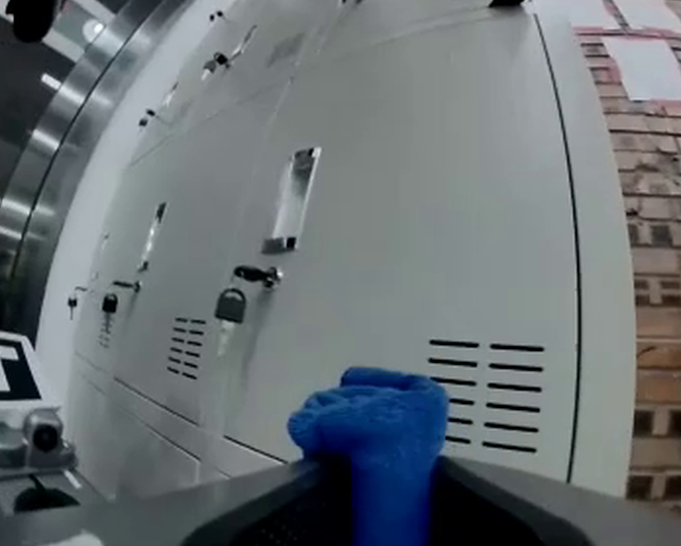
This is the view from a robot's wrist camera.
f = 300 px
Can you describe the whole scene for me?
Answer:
A dark gripper holds a bunched-up blue cloth in front of a bank of pale metal lockers with handles, vent slots and keys hanging from the locks. A brick-patterned surface with pale sheets on it runs down the right side, and shiny metal panels curve along the upper left. The view is tilted and bent by a wide-angle lens.
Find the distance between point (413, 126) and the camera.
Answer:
Around 23.0 centimetres.
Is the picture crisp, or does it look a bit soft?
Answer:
A bit soft and blurry.
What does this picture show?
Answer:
It shows a gripper holding a blue cloth up close to a row of pale metal lockers with keys in their locks.
